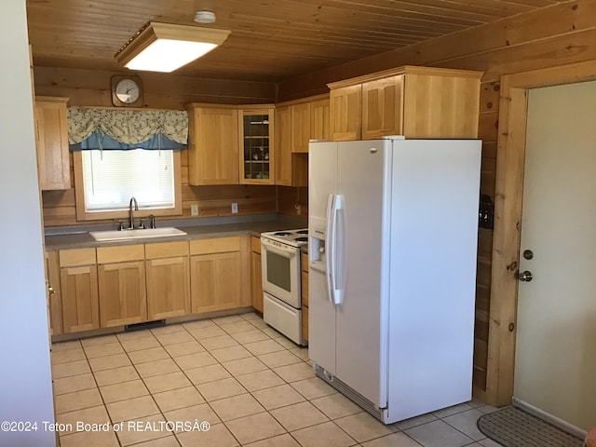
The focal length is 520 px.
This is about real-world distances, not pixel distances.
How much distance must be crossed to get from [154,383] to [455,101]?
274 centimetres

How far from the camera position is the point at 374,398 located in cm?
306

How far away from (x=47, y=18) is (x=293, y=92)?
2.77 m

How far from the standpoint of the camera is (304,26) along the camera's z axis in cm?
318

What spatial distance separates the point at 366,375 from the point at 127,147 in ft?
10.4

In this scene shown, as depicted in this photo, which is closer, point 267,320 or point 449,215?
point 449,215

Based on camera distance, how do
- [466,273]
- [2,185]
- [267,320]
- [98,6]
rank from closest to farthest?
1. [2,185]
2. [98,6]
3. [466,273]
4. [267,320]

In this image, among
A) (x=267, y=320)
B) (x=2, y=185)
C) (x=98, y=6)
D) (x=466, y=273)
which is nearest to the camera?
(x=2, y=185)

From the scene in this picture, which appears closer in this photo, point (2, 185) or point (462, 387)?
point (2, 185)

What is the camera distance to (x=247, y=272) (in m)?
5.12

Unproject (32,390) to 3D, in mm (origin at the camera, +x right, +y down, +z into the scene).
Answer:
(-1025, 644, 2004)

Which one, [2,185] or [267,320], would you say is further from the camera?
[267,320]

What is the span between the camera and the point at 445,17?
2961 millimetres

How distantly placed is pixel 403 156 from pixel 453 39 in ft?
3.41

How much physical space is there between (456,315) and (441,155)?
99 cm

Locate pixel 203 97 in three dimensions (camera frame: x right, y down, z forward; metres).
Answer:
(-0.96, -1.28, 5.29)

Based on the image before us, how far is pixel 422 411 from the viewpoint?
10.4ft

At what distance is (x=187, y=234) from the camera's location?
485 centimetres

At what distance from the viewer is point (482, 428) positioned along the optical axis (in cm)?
302

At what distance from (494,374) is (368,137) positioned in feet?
5.55

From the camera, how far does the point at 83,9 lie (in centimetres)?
278

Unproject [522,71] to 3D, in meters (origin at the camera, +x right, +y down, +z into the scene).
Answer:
(1.27, -0.86, 2.95)

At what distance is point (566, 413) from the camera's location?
9.86ft
